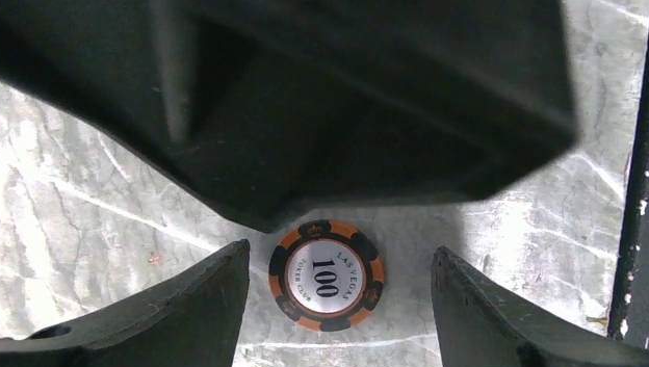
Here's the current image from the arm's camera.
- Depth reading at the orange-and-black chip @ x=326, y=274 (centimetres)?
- Depth: 15.5 centimeters.
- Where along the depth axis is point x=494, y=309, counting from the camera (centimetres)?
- 8.8 centimeters from the camera.
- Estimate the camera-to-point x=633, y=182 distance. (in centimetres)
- 13.7 centimeters.
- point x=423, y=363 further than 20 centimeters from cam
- No.
